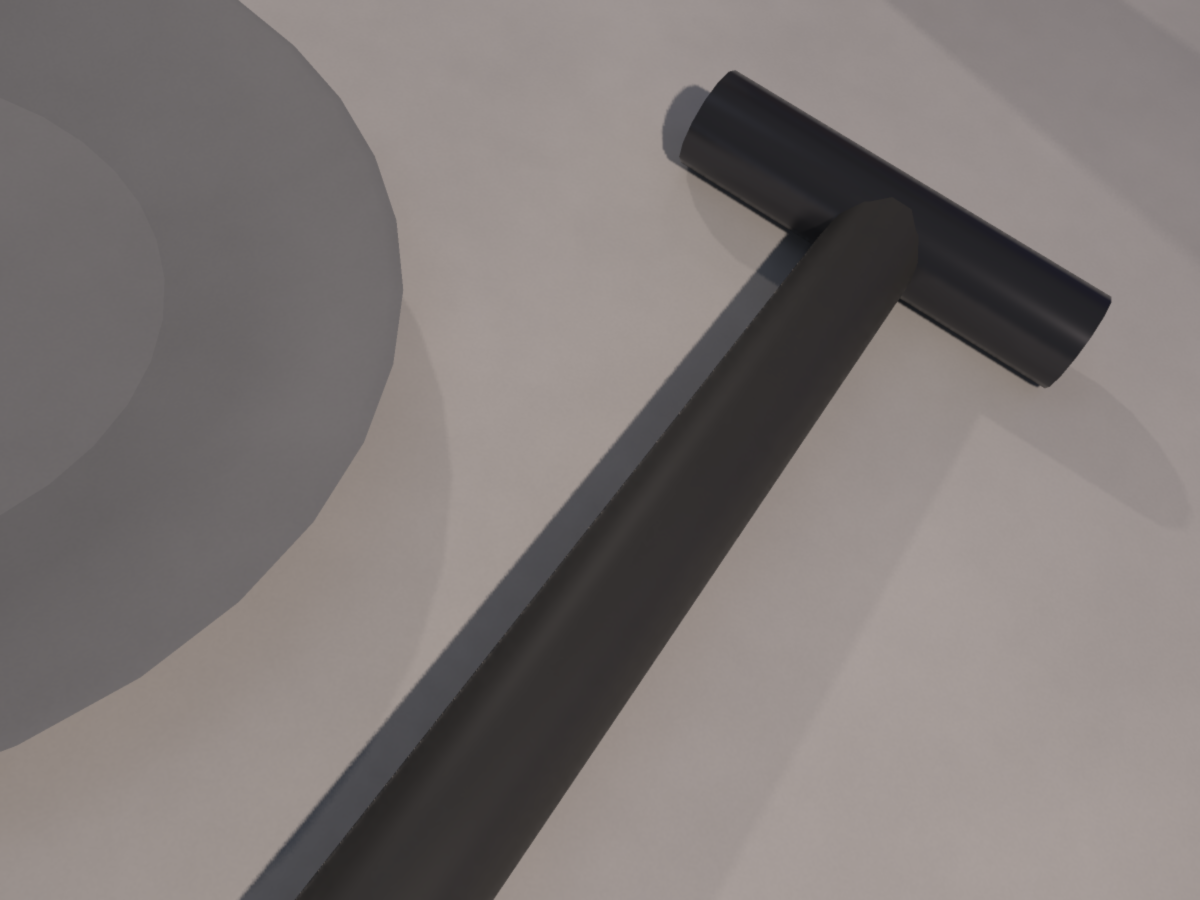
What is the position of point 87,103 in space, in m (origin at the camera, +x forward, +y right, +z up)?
(0.271, -0.117, 0.079)

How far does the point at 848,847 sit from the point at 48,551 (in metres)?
0.154

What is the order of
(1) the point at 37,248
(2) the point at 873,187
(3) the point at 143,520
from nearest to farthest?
(3) the point at 143,520
(1) the point at 37,248
(2) the point at 873,187

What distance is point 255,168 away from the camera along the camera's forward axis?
26.4cm

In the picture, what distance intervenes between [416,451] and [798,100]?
0.561ft

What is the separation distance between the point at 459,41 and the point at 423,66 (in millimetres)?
16

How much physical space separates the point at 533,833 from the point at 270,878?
0.044m

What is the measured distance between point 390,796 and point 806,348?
0.128 meters

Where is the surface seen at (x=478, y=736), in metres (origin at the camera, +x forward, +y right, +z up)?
(0.191, -0.020, -0.046)

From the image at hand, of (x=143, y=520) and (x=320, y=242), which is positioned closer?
(x=143, y=520)

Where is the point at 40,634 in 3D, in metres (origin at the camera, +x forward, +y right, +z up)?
(0.193, -0.091, -0.030)

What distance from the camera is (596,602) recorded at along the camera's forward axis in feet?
0.684

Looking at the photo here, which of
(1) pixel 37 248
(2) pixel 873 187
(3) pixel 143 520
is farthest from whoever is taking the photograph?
(2) pixel 873 187

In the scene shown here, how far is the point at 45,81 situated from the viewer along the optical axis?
0.892 ft

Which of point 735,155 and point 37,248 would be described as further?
point 735,155

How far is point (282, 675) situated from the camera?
0.214m

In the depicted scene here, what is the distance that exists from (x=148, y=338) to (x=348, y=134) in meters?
0.064

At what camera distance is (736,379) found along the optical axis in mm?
247

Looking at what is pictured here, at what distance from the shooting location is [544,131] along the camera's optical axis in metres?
0.312

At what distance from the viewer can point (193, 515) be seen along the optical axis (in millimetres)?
212

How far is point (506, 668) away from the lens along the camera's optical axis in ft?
0.656

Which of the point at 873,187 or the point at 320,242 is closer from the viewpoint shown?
the point at 320,242

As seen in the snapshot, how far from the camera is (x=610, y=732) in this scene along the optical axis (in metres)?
0.223
